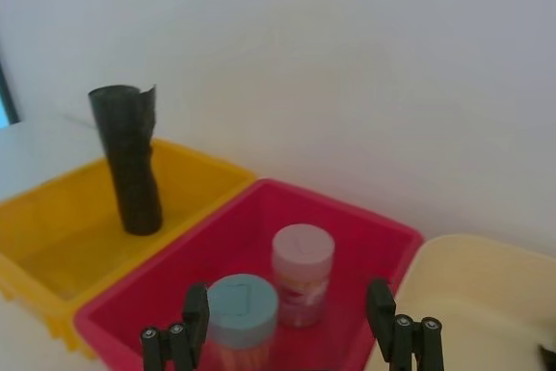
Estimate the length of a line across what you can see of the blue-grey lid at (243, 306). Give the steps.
Actual span ≈ 5.1 cm
Edge pixels: (243, 274), (243, 348)
Span in pixels = 348 − 274 = 74 px
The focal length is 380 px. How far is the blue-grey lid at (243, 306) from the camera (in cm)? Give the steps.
Depth = focal length × actual span ÷ span in pixels = 380 × 5.1 ÷ 74 = 26.2 cm
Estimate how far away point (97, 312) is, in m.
0.266
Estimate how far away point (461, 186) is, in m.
0.384
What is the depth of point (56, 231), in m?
0.416
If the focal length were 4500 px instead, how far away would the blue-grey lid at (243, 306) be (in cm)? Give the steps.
Depth = focal length × actual span ÷ span in pixels = 4500 × 5.1 ÷ 74 = 310.1 cm
